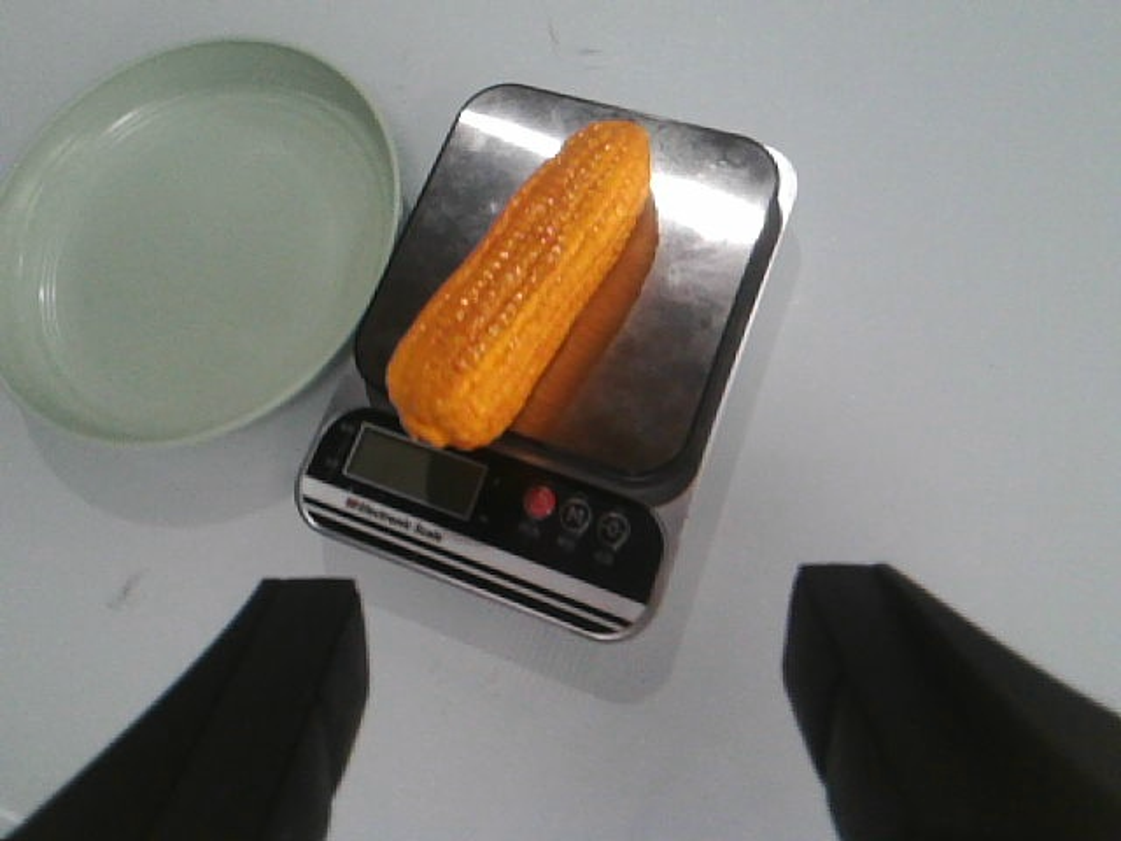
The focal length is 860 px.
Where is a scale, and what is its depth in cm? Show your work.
Pixel: (557, 521)
Edge pixels: (382, 277), (719, 407)
Span in pixels = sqrt((719 - 382)**2 + (407 - 277)**2) = 361 px
Physical span ~ 14.1 cm
Depth = focal length * physical span / span in pixels = 860 * 14.1 / 361 = 33.6 cm
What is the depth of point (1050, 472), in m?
0.316
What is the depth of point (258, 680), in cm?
9.4
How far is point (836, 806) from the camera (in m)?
0.098
